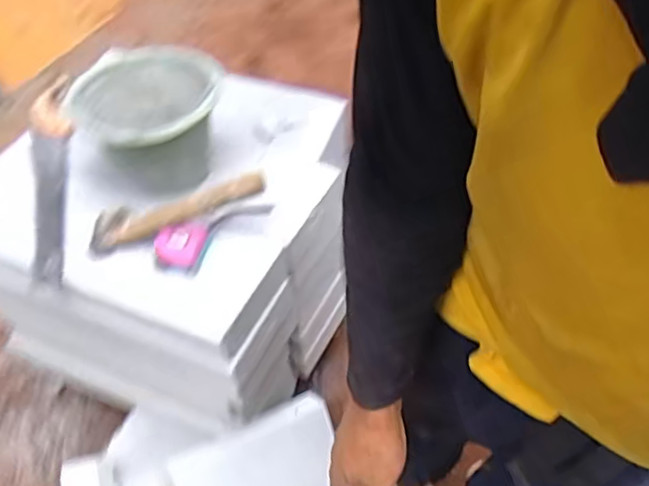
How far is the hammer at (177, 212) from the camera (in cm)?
100.9
